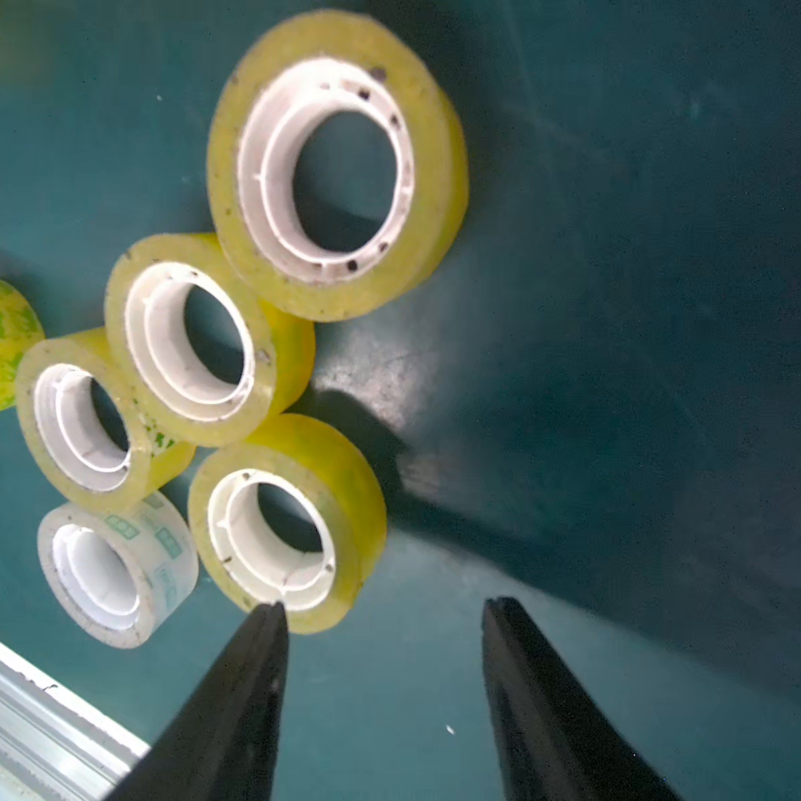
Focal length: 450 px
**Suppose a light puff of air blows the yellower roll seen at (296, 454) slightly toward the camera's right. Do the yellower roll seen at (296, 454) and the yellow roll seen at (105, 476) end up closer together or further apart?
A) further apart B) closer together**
A

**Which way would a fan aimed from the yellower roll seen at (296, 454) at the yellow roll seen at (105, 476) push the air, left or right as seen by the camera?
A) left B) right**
A

